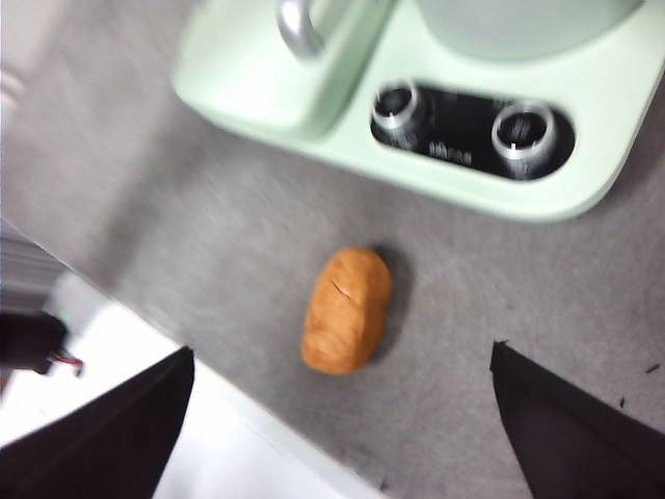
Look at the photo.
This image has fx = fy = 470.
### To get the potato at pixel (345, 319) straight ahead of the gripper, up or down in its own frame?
Move down.

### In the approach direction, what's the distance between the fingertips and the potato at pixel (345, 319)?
17.3 centimetres along the approach axis.

